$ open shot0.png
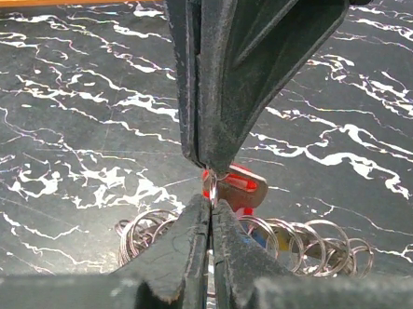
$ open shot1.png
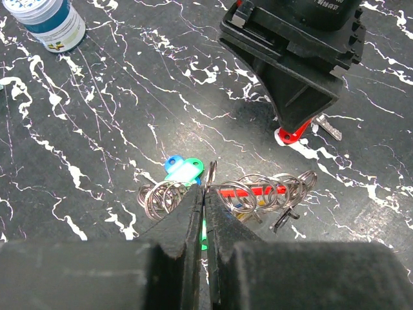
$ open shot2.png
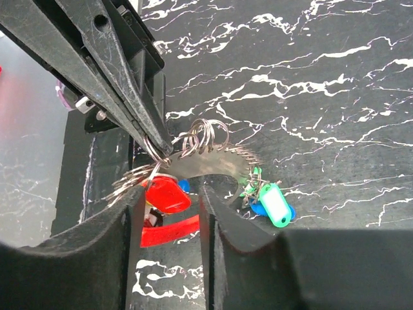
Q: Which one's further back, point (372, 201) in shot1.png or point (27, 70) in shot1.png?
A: point (27, 70) in shot1.png
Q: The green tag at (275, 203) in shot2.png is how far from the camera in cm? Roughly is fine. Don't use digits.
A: twenty-five centimetres
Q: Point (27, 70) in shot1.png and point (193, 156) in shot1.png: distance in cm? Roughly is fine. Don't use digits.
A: twenty-seven centimetres
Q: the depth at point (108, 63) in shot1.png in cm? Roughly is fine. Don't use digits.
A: thirty-six centimetres
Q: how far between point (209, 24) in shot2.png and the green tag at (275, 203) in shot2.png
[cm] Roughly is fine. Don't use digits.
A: thirty-two centimetres
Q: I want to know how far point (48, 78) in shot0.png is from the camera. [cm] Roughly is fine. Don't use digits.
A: forty-five centimetres
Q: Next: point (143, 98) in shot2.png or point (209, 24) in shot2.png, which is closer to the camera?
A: point (143, 98) in shot2.png
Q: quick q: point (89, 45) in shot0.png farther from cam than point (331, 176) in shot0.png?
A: yes
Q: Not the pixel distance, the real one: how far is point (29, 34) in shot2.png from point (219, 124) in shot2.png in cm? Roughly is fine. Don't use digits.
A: twenty-five centimetres
